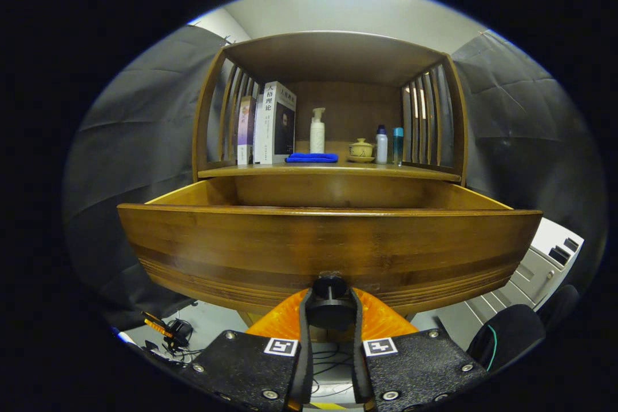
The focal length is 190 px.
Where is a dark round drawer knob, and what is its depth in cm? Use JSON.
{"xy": [329, 288], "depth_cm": 13.8}
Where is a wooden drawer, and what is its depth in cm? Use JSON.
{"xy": [329, 246], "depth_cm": 14.2}
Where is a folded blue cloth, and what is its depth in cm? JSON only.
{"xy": [312, 158], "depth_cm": 48.0}
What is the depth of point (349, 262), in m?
0.146
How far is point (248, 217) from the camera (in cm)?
13.4
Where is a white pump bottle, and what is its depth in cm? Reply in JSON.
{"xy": [317, 131], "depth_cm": 49.6}
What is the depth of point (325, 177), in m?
0.421
